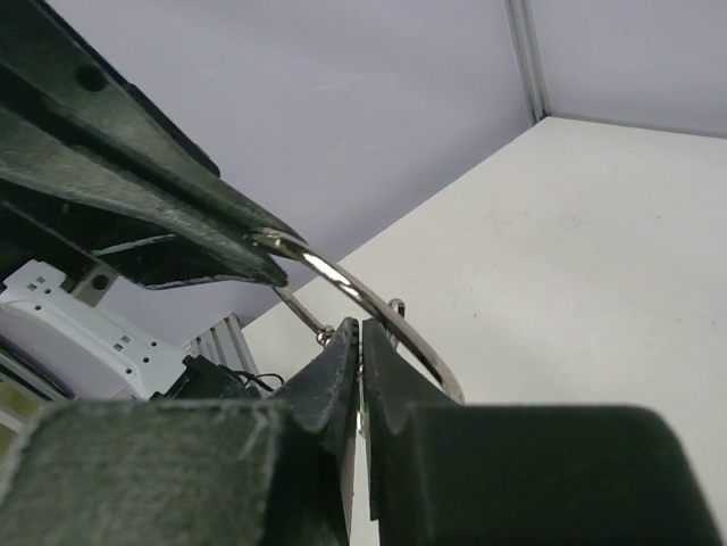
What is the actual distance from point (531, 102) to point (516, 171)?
0.23 m

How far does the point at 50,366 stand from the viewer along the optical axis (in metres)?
0.70

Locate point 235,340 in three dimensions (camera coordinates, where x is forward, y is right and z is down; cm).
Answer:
(72.8, -21.4, 10.6)

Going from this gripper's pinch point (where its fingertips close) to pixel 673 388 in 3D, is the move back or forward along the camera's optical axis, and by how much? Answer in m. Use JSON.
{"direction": "forward", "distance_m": 0.238}

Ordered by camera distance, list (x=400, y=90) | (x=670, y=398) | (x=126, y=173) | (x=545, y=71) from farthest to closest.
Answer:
(x=545, y=71) → (x=400, y=90) → (x=670, y=398) → (x=126, y=173)

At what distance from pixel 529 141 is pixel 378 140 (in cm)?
28.1

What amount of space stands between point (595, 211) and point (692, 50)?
0.25 metres

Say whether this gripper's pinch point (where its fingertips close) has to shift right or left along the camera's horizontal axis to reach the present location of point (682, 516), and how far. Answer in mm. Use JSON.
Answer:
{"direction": "right", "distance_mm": 23}

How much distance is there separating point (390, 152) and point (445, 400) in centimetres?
76.8

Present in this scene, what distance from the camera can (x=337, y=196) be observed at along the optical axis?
797 mm

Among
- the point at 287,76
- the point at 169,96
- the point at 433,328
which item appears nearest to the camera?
the point at 433,328

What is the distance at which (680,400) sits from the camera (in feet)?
1.24

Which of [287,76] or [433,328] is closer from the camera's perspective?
[433,328]

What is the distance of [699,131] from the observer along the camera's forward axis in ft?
2.12

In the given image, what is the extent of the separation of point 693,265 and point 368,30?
0.57 m

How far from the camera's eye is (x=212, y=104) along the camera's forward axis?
65.1 centimetres

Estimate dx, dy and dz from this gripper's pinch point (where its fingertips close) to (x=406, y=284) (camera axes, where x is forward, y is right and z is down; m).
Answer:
(0.503, 0.062, -0.005)

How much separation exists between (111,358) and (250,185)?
0.37 meters

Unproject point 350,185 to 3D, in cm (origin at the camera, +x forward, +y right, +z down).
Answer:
(79.9, -2.7, -16.3)

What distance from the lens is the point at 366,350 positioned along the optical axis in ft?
0.38

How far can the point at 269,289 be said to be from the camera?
0.81 m

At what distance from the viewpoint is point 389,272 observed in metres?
0.69

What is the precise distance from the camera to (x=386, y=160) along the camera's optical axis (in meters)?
0.81

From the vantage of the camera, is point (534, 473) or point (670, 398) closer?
point (534, 473)

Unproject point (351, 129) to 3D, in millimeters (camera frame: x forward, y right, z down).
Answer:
(757, -23, -252)

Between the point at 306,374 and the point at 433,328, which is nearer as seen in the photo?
the point at 306,374

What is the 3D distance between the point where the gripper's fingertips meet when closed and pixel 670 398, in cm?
36.6
